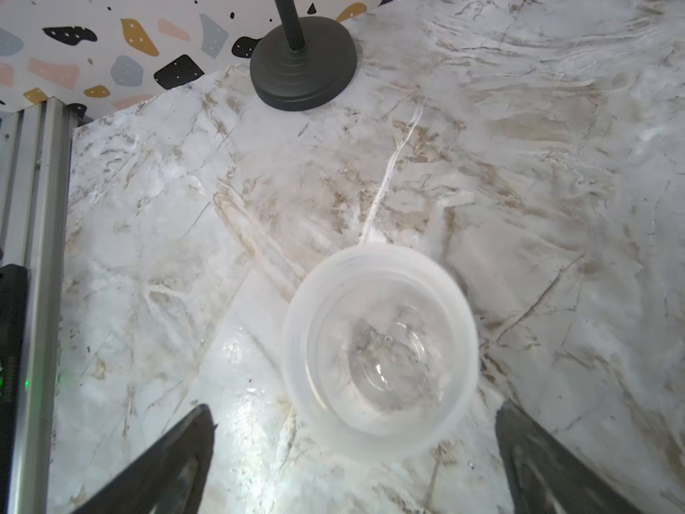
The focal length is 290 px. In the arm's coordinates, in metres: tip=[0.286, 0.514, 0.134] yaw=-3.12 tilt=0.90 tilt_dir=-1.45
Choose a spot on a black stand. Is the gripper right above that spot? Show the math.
Black stand: at (304, 58)
Where the gripper would land: (378, 409)
Error right in the picture ~ -0.066 m
Error up in the picture ~ 0.298 m
Picture right, in the arm's axes = (cos(yaw), sin(yaw)) = (cos(-3.12), sin(-3.12)) = (-1.000, -0.022)
Picture up, in the arm's axes = (-sin(yaw), cos(yaw)) = (0.022, -1.000)
Move = error right * picture right + error up * picture up = -0.066 * (-1.000, -0.022) + 0.298 * (0.022, -1.000) = (0.073, -0.297) m
New position = tip + move = (0.286, 0.514) + (0.073, -0.297) = (0.359, 0.217) m
Distance to move = sqrt(0.073**2 + (-0.297)**2) = 0.306 m
Lined up (within 0.02 m)? 0.306 >= 0.02, so no
